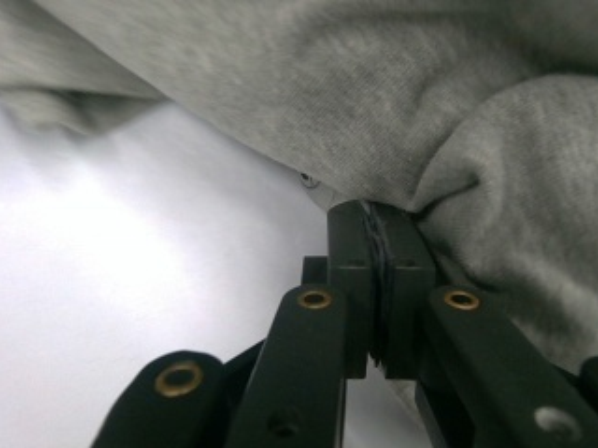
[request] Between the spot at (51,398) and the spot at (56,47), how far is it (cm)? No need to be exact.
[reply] About 11cm, straight-line.
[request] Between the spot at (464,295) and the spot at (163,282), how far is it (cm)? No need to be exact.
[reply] About 9cm, straight-line.
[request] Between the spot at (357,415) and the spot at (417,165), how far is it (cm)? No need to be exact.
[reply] About 7cm, straight-line.
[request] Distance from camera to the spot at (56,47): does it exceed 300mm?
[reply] no
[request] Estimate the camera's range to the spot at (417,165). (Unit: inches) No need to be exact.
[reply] I'd estimate 3in.
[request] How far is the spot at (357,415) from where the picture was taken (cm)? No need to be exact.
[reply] It's roughly 10cm from the lens.
